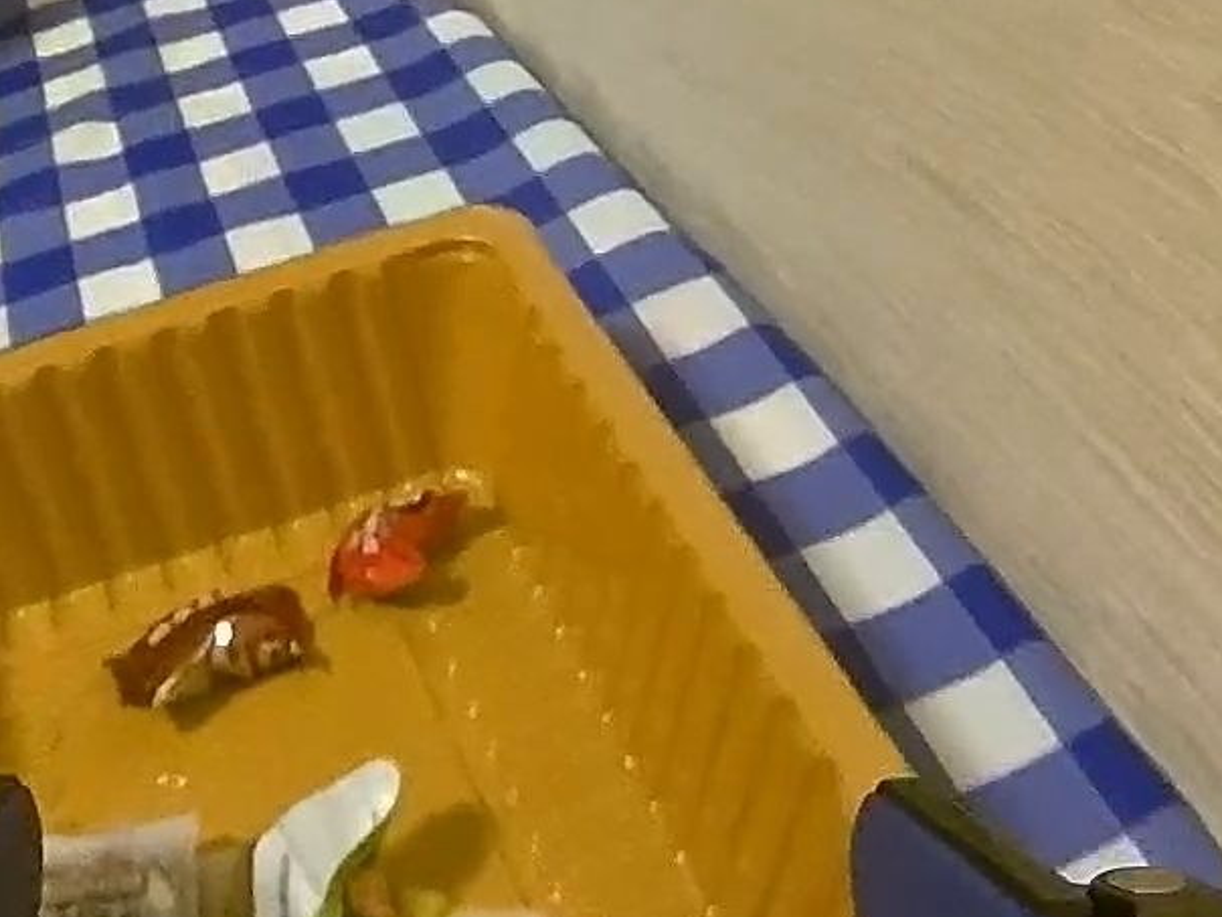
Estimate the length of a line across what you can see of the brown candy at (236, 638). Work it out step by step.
Physical size ≈ 5.2 cm
Opposite edges: (116, 689), (302, 610)
Apparent size = √((302 - 116)² + (689 - 610)²) = 202 px
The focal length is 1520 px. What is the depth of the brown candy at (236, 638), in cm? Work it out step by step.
Depth = focal length · physical size / apparent size = 1520 · 5.2 / 202 = 39.1 cm
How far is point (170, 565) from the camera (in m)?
0.42
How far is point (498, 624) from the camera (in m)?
0.39
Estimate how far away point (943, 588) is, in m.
0.37
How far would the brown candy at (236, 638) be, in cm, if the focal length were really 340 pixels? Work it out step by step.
Depth = focal length · physical size / apparent size = 340 · 5.2 / 202 = 8.8 cm
